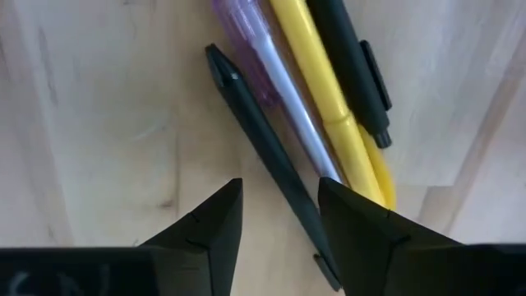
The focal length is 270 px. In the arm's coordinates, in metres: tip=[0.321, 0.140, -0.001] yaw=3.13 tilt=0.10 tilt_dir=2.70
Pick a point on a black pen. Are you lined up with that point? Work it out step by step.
Black pen: at (271, 168)
Going straight down, the gripper lands at: (286, 189)
Offset right in the image ≈ -0.006 m
Offset up in the image ≈ 0.011 m
Image right, in the arm's axes = (cos(yaw), sin(yaw)) = (cos(3.13), sin(3.13)) = (-1.000, 0.012)
Image up, in the arm's axes = (-sin(yaw), cos(yaw)) = (-0.012, -1.000)
Move = offset right × image right + offset up × image up = -0.006 × (-1.000, 0.012) + 0.011 × (-0.012, -1.000) = (0.006, -0.011) m
Target = tip + move = (0.321, 0.140) + (0.006, -0.011) = (0.327, 0.129) m
Length of the move = √(0.006² + (-0.011)²) = 0.013 m
Lined up (within 0.02 m)? 0.013 < 0.02, so yes
